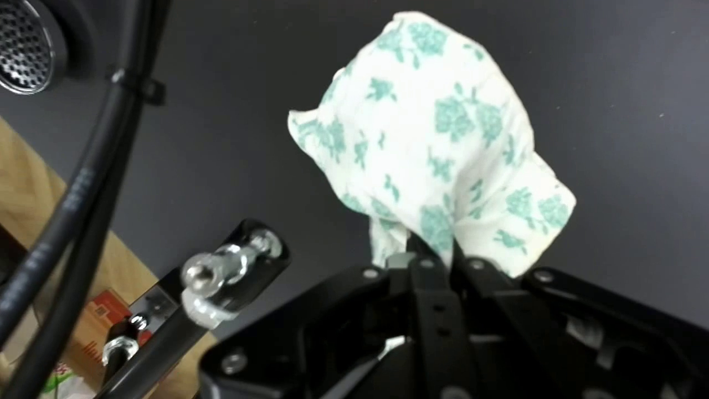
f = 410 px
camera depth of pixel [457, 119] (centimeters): 15.6
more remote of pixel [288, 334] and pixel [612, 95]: pixel [612, 95]
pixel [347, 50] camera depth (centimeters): 33.2
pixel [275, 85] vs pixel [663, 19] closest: pixel [663, 19]
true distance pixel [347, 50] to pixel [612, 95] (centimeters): 20.4
